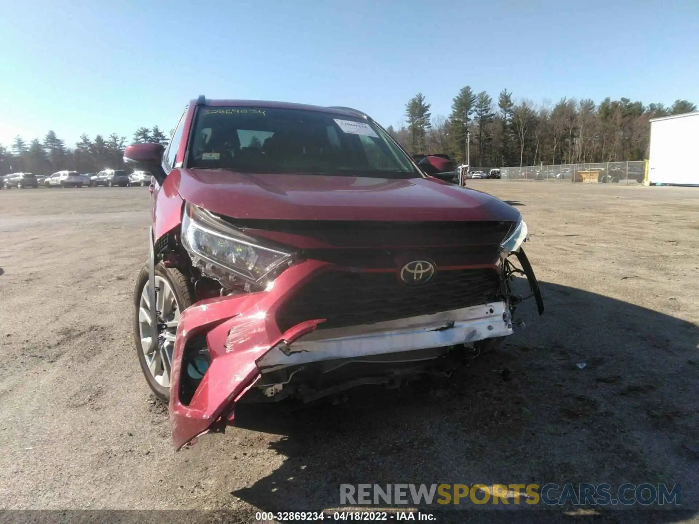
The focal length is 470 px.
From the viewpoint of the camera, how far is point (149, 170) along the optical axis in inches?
122

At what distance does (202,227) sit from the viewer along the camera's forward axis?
6.78ft

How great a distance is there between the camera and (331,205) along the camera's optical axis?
2.07 m

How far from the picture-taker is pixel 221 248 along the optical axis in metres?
2.00

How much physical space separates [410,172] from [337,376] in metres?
1.77

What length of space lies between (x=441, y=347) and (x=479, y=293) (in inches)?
13.1

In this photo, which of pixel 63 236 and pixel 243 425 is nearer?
pixel 243 425

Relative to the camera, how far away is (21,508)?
1982 mm

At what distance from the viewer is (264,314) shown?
1828mm

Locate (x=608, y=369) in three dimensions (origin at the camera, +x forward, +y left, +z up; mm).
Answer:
(3234, -1773, -739)

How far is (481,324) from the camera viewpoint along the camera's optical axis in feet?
7.47

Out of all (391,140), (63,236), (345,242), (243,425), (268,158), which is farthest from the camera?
(63,236)

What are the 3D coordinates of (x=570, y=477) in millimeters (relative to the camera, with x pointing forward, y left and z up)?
(2160, -1011, -986)

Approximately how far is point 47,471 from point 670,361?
12.6ft

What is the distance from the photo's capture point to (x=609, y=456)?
7.55ft

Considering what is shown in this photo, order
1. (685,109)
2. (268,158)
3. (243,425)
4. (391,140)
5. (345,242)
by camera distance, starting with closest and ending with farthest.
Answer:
(345,242) < (243,425) < (268,158) < (391,140) < (685,109)

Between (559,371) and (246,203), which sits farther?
(559,371)

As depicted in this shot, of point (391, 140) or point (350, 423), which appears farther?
point (391, 140)

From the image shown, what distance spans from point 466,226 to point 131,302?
13.1 feet

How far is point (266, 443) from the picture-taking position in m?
2.44

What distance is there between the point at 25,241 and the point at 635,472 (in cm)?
1069

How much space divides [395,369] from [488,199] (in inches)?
42.3

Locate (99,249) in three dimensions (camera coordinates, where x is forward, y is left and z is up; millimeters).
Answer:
(8273, 4370, 220)
